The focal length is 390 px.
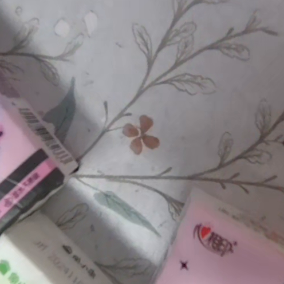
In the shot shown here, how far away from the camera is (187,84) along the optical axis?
14.7 cm

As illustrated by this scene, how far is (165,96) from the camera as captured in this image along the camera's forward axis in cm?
14.9

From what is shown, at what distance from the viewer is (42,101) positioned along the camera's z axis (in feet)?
0.518

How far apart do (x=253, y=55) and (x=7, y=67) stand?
99 millimetres

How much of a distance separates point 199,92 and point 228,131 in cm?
1.8

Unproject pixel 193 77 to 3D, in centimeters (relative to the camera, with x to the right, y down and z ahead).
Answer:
(2.0, -2.4, 14.6)

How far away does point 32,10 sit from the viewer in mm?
155

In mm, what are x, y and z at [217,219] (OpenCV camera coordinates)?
(25, 23, 128)

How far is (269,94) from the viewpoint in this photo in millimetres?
142

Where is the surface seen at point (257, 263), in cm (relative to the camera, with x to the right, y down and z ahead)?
(3.7, 3.6, 12.3)

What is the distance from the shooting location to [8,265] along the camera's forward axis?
0.137 metres

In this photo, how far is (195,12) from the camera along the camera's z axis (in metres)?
0.144

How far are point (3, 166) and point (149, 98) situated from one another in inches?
2.27

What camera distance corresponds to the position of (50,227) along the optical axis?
6.17 inches

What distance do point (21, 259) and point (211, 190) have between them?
72 mm

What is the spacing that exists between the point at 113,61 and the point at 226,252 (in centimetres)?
7.8

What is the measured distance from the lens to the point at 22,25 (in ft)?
0.512
